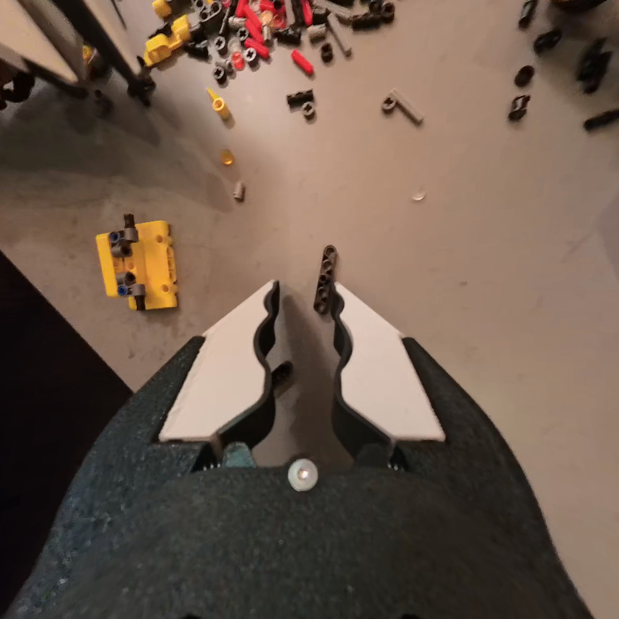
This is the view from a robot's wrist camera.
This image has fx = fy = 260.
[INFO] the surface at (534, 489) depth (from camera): 142 mm
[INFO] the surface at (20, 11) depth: 80 mm
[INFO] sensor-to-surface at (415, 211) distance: 148 mm
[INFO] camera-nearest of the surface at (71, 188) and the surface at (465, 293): The surface at (465, 293)
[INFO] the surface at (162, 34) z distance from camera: 161 mm
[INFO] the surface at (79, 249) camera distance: 187 mm
